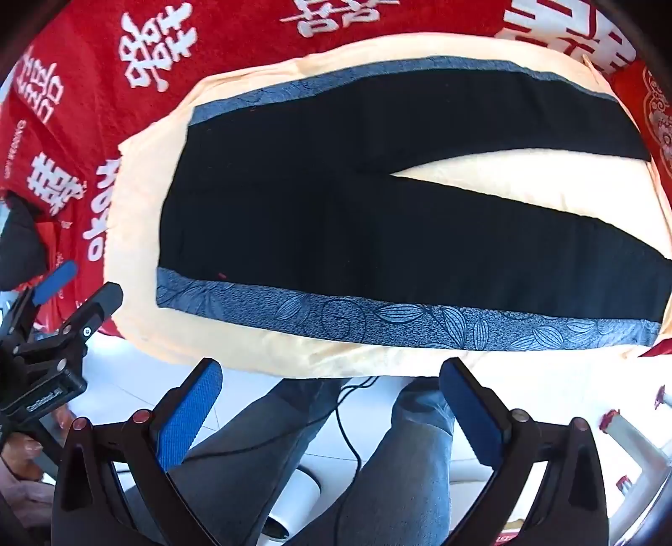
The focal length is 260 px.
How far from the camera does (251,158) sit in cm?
30.1

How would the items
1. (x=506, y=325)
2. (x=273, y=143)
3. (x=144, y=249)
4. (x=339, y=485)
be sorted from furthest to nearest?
(x=339, y=485) > (x=144, y=249) > (x=273, y=143) > (x=506, y=325)

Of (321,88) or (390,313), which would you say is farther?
(321,88)

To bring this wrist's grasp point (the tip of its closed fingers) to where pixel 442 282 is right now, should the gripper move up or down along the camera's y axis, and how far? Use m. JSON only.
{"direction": "up", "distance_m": 0.040}

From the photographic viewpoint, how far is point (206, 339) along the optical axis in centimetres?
34.5

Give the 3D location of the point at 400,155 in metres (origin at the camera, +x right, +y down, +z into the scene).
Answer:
(0.073, -0.136, 0.237)

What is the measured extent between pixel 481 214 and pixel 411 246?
2.97 inches

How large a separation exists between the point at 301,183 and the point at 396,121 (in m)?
0.132

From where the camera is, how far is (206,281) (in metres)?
0.307

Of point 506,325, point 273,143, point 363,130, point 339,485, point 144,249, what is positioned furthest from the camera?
point 339,485

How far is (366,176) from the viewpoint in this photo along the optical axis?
9.67 inches

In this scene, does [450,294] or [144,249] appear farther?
[144,249]

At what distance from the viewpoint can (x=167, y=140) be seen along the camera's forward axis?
0.394m

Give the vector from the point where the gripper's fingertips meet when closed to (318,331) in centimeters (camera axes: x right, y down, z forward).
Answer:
(-1.4, 1.2, 14.3)

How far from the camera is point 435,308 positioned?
22.0 centimetres

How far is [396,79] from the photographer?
24.5cm

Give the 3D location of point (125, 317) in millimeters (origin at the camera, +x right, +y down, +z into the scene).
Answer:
(-420, 65, 406)

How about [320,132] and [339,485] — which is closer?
[320,132]

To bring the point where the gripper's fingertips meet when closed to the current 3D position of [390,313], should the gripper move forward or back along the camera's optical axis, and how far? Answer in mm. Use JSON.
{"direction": "forward", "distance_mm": 108}

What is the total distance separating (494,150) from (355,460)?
927 millimetres

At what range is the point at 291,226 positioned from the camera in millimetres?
272

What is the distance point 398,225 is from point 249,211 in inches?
6.85

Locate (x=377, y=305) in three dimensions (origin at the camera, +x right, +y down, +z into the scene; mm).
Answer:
(45, 19, 242)

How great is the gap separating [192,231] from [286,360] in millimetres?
214

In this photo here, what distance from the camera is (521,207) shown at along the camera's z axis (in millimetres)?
190

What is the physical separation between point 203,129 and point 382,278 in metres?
0.383

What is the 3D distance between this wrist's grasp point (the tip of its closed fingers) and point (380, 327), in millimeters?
124
